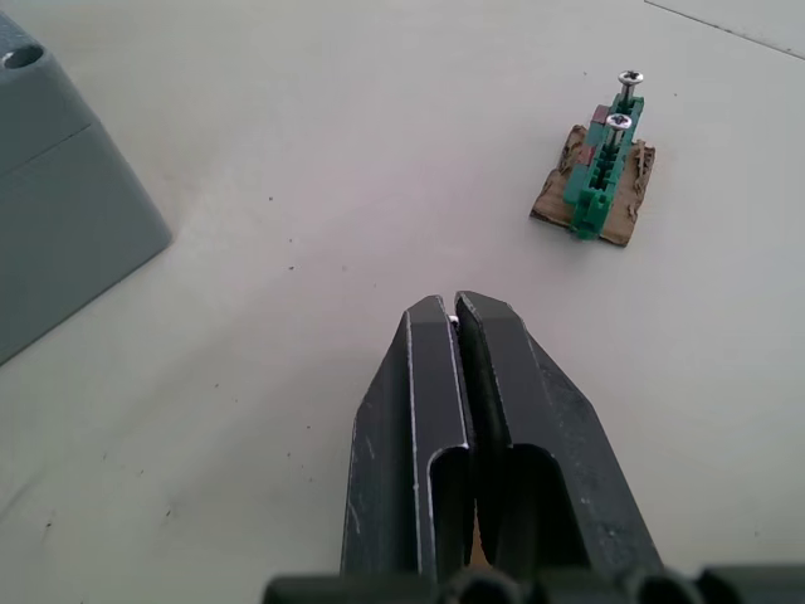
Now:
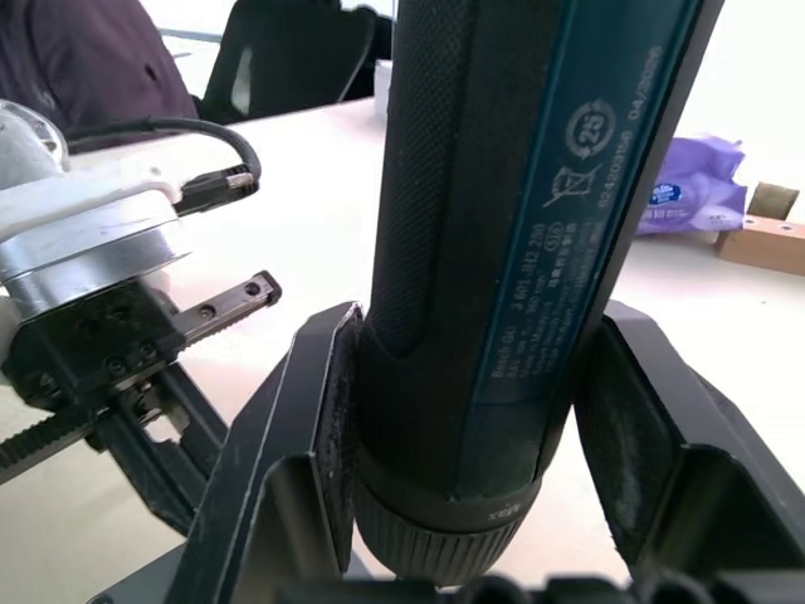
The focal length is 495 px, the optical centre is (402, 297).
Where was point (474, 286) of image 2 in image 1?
moved
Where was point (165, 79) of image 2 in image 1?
out of view
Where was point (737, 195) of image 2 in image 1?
out of view
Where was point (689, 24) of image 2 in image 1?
out of view
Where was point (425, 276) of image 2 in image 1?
moved
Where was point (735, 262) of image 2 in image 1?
out of view
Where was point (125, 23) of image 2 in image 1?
out of view
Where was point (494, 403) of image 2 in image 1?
moved
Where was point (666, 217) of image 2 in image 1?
out of view
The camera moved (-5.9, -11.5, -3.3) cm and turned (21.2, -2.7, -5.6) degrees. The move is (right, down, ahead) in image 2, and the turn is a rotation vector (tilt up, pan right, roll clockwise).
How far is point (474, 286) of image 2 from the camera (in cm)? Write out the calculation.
Same point in image 1: it moved, so can't triangulate
Estimated depth ~ 6.1 cm
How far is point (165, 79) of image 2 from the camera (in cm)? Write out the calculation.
Same point in image 1: out of view, so can't triangulate
Estimated depth ~ 84.5 cm
